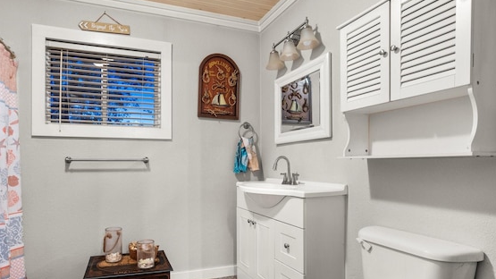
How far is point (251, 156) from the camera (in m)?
2.793
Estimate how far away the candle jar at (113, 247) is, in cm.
235.9
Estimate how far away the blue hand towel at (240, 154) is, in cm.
278.9
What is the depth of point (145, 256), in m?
2.227
